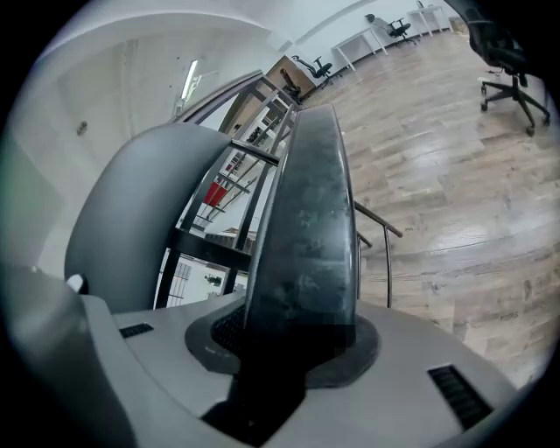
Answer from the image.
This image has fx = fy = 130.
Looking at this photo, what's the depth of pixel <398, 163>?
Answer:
66.3 cm
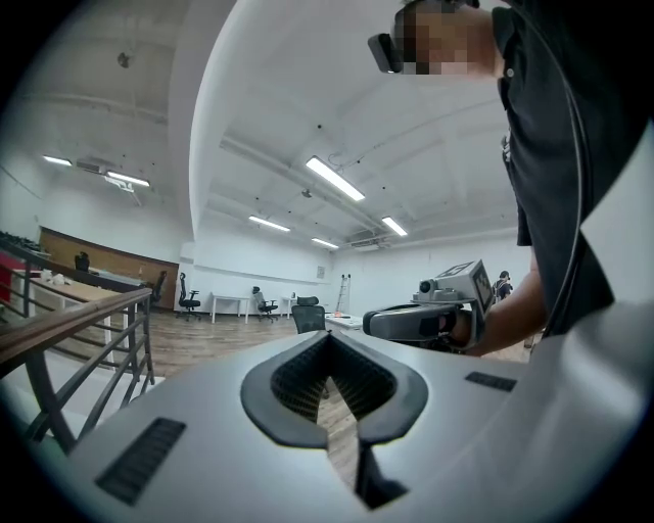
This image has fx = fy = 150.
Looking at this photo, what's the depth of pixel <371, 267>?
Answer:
563.0 cm
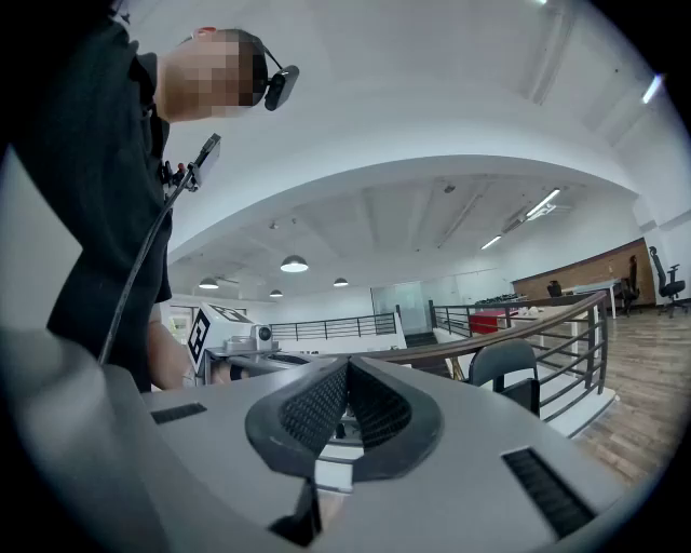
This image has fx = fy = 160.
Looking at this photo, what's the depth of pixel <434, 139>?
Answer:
87.0 cm
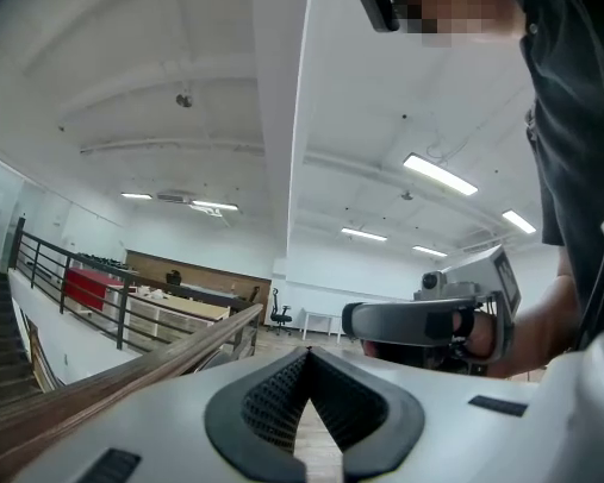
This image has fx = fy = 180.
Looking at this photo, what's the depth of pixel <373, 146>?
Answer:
262.7 cm
